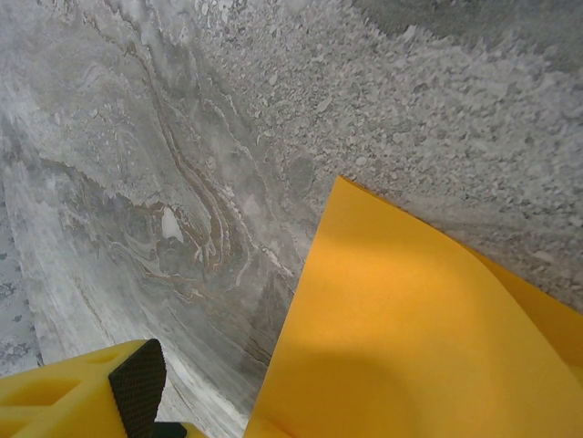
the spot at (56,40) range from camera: 0.248 metres
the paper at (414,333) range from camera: 0.097 metres
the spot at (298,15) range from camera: 0.105 metres
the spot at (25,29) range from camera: 0.293 metres
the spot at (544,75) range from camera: 0.068 metres
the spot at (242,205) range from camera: 0.141 metres
